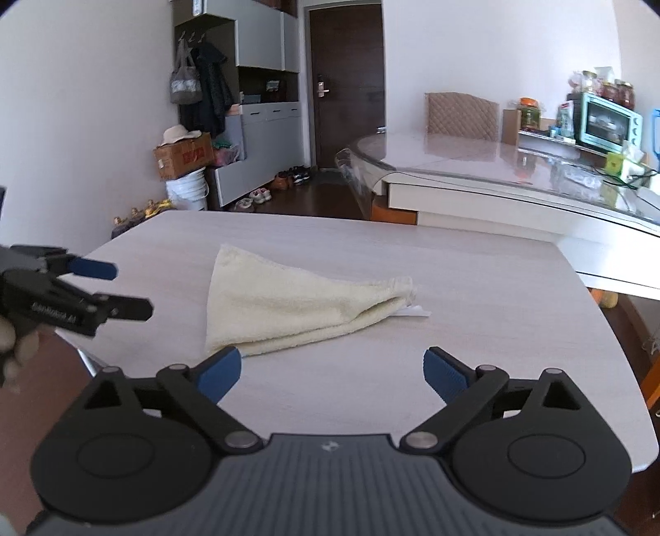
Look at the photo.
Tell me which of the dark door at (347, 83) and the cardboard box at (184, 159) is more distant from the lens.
The dark door
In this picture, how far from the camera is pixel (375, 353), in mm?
246 mm
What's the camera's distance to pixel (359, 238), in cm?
44.4 cm
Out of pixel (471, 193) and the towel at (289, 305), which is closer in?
The towel at (289, 305)
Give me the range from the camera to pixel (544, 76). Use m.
1.197 m
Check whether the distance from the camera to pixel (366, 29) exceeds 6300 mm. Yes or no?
No
